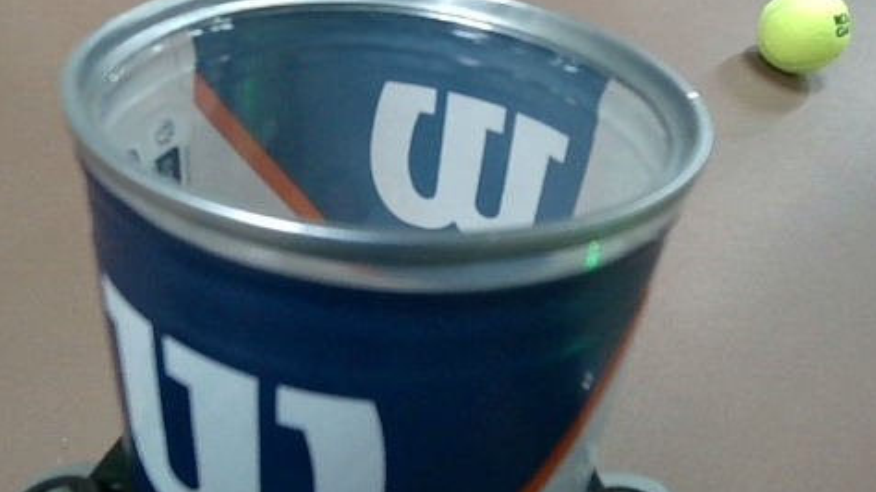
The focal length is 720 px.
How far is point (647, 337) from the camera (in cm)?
34.3
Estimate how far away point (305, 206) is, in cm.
14.7
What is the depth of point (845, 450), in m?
0.315
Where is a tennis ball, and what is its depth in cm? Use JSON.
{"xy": [806, 21], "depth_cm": 54.9}
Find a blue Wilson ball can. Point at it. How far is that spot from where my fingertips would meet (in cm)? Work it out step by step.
Where the fingertips would meet: at (358, 449), depth ≈ 16.4 cm
Blue Wilson ball can: at (383, 198), depth ≈ 15.1 cm
Forward = object depth − fingertip depth = 15.1 − 16.4 = -1.3 cm
Right of the fingertips ≈ 0.6 cm
Down from the fingertips ≈ -5.8 cm
Straight-line distance = √(forward² + right² + down²) = √((-1.3)² + 0.6² + (-5.8)²) = 6.0 cm
